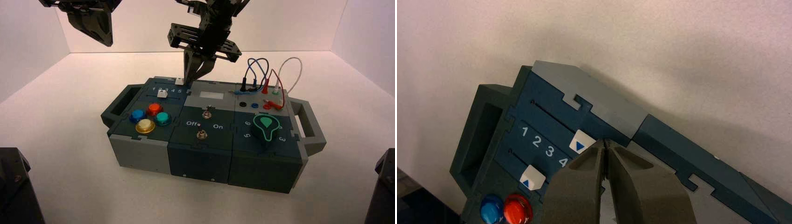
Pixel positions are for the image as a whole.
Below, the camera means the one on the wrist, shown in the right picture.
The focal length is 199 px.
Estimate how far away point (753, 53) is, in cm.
17.7
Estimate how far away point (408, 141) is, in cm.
40.0
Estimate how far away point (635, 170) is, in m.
0.09
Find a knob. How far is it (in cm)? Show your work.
Position in the image: (583, 141)
Endpoints: (575, 152), (587, 135)
Span in pixels = √((587 - 575)² + (152 - 135)²) = 21 px
Physical span ≈ 1.6 cm
Distance = focal length · physical span / span in pixels = 199 · 1.6 / 21 = 15.2 cm
